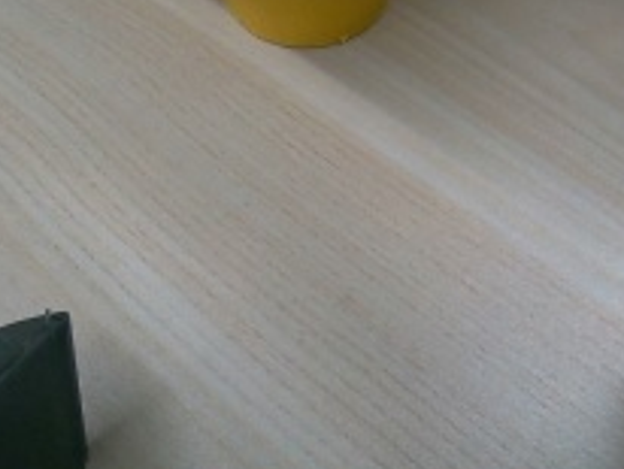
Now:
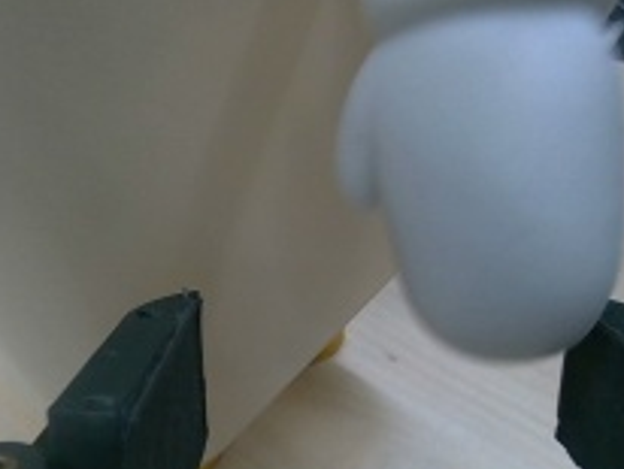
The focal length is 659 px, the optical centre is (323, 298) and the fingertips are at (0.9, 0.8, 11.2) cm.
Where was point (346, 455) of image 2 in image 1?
[616, 24]
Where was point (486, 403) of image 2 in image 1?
out of view
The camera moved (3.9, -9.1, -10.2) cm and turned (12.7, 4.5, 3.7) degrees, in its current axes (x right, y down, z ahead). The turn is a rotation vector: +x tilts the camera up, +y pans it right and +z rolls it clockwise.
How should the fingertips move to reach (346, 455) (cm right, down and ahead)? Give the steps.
Same point in image 1: (616, 24)
Lens distortion: small
Without the rotation = (616, 24) rotated by (-12.7, -4.5, -3.7) degrees = (528, 174)
Parallax in y = 174 - 455 = -281 px
Pixels from centre = 174 - 298 = -124 px
Depth = (focal length · move down - pixels from centre · move ahead) / parallax = (659 · (-9.1) - (-124) · (-10.2)) / (-281) = (-5996.9 - 1264.8) / (-281) = -7261.7 / (-281) = 25.8 cm
Right of the camera = (x - centre x) · depth / focal length = (346 - 323) · 25.8 / 659 = 0.9 cm
Down from the camera = (y - centre y) · depth / focal length = (455 - 298) · 25.8 / 659 = 6.1 cm
Offset = (right, down, depth) - fingertips = (0.9, 6.1, 25.8) - (0.9, 0.8, 11.2) = (0.0, 5.3, 14.6) cm
If I closed now, would that point be between the fingertips? no
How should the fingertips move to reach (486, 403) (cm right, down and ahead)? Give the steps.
Same point in image 1: out of view, so can't triangulate
Depth by eye ≈ 27.2 cm
Right of the camera = (x - centre x) · depth / focal length = (486 - 323) · 27.2 / 659 = 6.7 cm
Down from the camera = (y - centre y) · depth / focal length = (403 - 298) · 27.2 / 659 = 4.3 cm
Offset = (right, down, depth) - fingertips = (6.7, 4.3, 27.2) - (0.9, 0.8, 11.2) = (5.8, 3.5, 16.0) cm
If I closed now, would that point be between the fingertips? no
